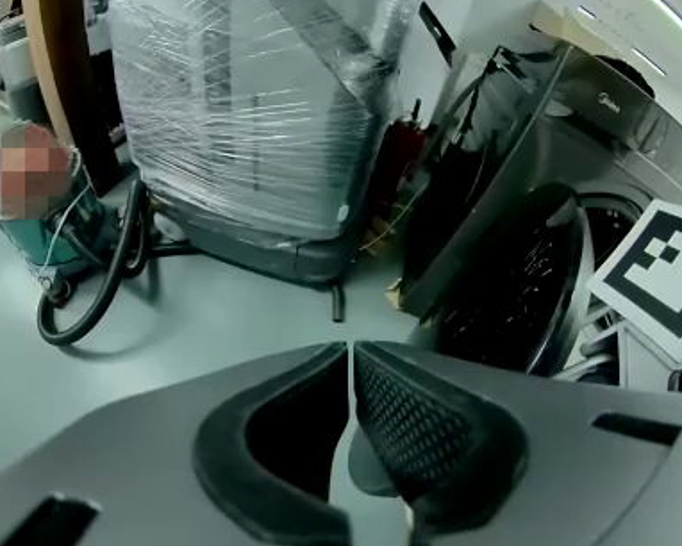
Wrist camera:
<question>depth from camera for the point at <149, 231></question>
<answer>~30.7 inches.</answer>
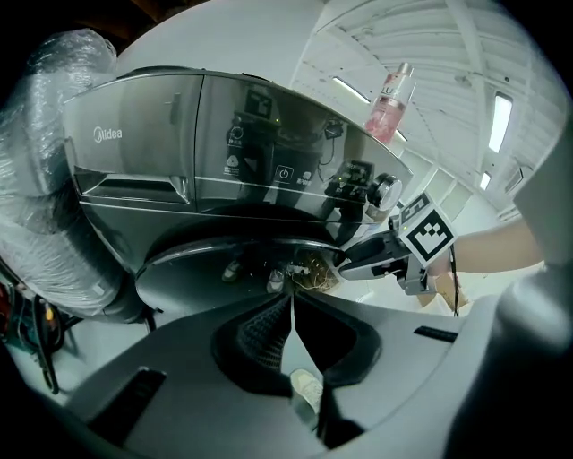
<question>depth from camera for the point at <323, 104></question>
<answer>~3.9 inches.</answer>
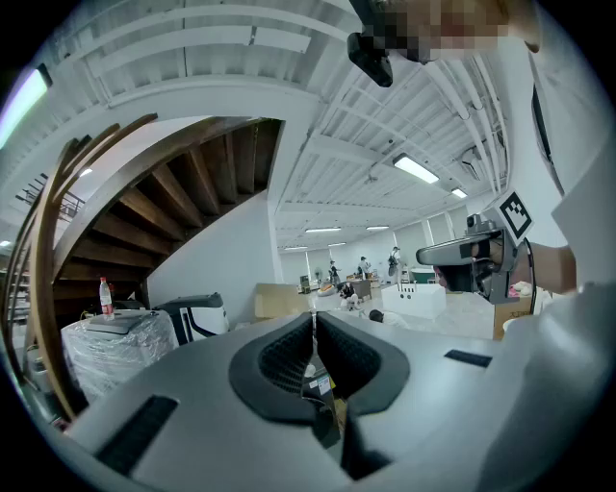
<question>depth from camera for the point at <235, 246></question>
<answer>~70.8 inches.</answer>
